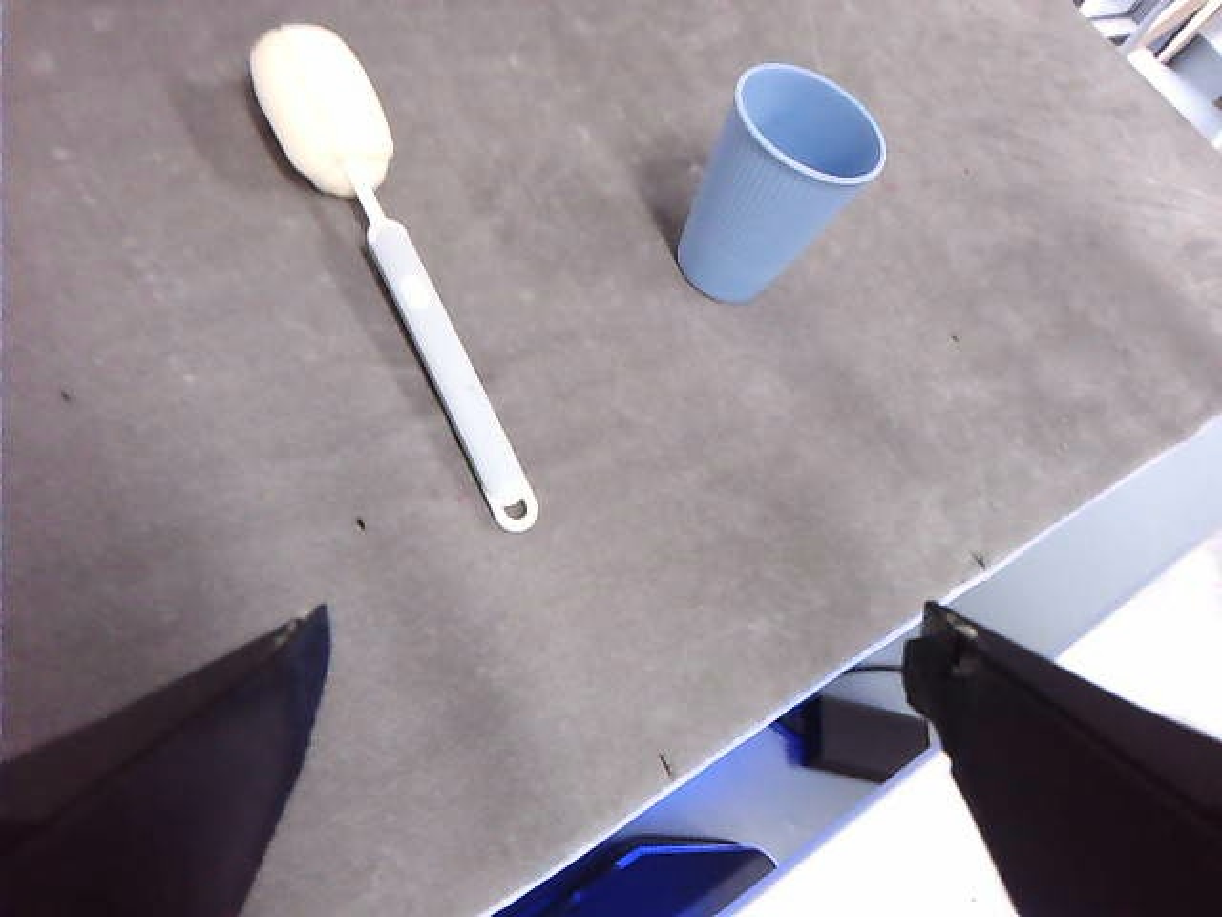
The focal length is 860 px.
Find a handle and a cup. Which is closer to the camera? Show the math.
Handle: pixel (464, 400), depth ≈ 38.6 cm
Cup: pixel (787, 128), depth ≈ 46.9 cm
Compare the depths: 38.6 < 46.9
Answer: handle
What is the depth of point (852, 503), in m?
0.454
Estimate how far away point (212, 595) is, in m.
0.321
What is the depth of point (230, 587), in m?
0.324
